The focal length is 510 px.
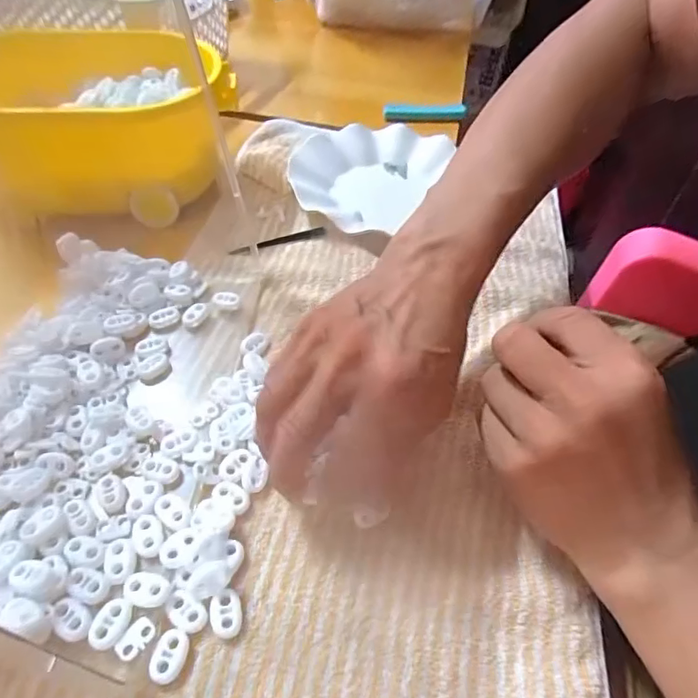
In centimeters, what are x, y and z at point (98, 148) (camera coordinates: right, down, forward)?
(-18.9, -15.1, 38.2)

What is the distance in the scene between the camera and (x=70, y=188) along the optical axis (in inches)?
16.00

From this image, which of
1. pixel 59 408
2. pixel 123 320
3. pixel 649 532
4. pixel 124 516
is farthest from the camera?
pixel 123 320

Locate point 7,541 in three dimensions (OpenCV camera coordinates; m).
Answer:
(-0.173, 0.097, 0.246)

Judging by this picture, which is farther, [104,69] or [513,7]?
[513,7]

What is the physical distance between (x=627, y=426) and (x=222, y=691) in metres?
0.213

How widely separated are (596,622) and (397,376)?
16.4cm

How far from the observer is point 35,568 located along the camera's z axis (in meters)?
0.235

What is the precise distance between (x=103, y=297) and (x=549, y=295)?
0.346 metres

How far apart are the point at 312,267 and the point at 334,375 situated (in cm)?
20.1

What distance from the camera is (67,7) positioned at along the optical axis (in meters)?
0.539

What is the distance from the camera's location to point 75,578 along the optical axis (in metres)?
0.241

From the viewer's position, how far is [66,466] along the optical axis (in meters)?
0.281

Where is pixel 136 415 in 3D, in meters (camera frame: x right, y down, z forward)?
(-0.127, 0.040, 0.297)

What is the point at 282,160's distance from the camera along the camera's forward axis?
1.725ft

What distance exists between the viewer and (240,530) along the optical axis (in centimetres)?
27.7

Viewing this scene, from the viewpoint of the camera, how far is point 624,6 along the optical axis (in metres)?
0.330

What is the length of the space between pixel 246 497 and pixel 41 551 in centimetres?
10.7

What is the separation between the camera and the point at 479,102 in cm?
167.0

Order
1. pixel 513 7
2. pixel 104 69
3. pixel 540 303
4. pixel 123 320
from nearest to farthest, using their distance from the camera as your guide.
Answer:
pixel 123 320, pixel 540 303, pixel 104 69, pixel 513 7

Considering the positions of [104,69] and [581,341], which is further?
[104,69]

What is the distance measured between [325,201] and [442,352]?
26.5 centimetres

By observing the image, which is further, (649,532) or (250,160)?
(250,160)
